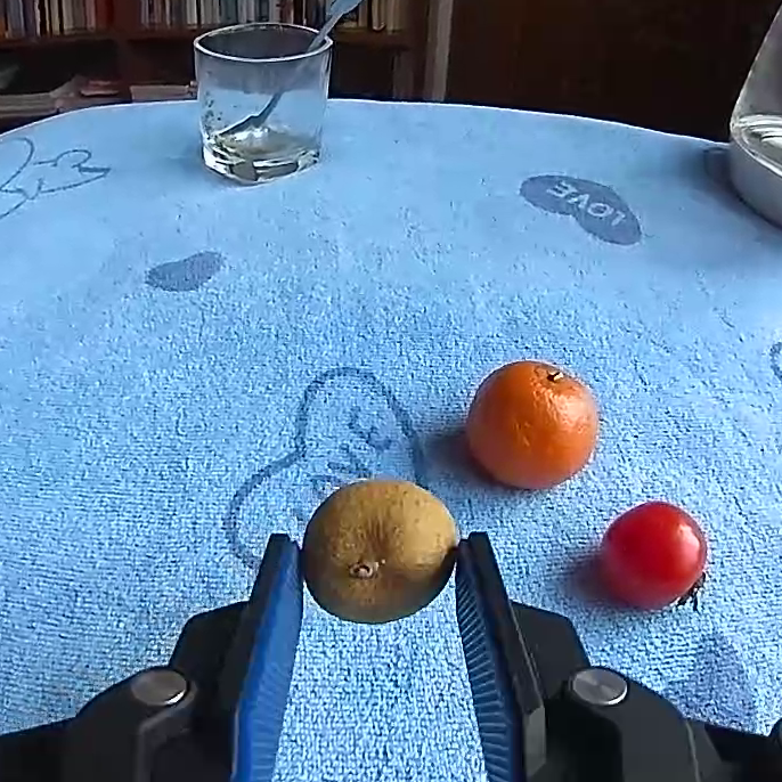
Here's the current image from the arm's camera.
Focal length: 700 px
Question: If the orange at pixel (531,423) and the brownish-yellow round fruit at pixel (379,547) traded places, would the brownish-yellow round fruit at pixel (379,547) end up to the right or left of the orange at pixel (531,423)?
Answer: Right

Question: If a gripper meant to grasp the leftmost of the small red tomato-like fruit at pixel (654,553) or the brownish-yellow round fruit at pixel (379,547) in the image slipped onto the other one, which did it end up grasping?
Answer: The small red tomato-like fruit

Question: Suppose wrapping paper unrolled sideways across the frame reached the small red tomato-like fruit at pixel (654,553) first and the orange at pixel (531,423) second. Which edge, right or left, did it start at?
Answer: Right

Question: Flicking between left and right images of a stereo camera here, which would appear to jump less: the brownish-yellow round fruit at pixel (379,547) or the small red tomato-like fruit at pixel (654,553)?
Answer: The small red tomato-like fruit

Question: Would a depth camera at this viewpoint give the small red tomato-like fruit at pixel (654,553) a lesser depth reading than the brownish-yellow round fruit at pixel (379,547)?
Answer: No

